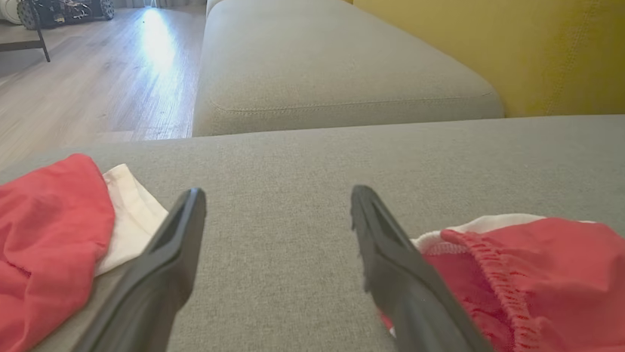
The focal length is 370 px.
The camera sees the garment near (x=546, y=302) at a depth of 19 centimetres.
Of the two, the point at (x=297, y=174) and the point at (x=121, y=9), the one nearest the camera is the point at (x=297, y=174).
Of the point at (x=417, y=103) and the point at (x=68, y=47), the one farther from the camera is the point at (x=68, y=47).
The z-distance from the camera to the point at (x=596, y=6) is 59 centimetres.
Straight-line distance, the garment near (x=546, y=302) to the point at (x=297, y=174): 22 centimetres.
